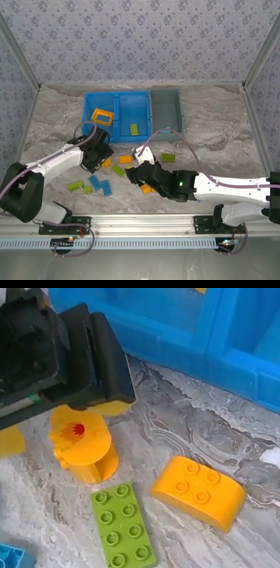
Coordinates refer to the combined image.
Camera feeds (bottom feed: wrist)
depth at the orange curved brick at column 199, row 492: 10.8 inches
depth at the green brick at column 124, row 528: 11.0 inches
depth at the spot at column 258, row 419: 12.8 inches
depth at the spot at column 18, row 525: 11.9 inches
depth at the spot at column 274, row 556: 10.4 inches
